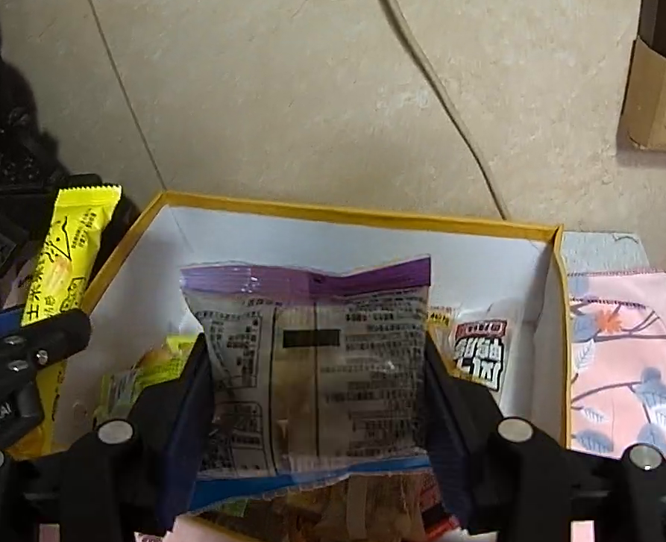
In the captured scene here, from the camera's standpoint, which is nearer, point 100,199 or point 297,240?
point 100,199

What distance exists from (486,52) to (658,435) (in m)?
0.334

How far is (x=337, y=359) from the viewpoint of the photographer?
0.367 ft

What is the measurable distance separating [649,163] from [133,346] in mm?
499

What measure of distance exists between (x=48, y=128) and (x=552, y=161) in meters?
0.547

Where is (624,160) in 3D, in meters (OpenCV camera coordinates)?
(0.278, -0.097, 0.363)

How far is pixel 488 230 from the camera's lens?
0.971ft

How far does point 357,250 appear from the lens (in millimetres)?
345

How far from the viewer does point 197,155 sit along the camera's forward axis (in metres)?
0.447

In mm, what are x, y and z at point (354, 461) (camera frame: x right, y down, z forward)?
(6, 49, 111)

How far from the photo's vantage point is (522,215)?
1.434ft

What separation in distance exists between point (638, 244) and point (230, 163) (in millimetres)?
440

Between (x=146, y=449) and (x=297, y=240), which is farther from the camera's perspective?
(x=297, y=240)

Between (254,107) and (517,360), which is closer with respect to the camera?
(517,360)

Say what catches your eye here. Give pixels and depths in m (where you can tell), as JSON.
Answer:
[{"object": "pink patterned tablecloth", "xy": [629, 367], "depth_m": 0.323}, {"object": "purple-topped clear snack packet", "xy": [315, 360]}]

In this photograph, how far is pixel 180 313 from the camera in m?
0.423

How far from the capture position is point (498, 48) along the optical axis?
31.2 cm

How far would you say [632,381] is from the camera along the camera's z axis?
315 millimetres
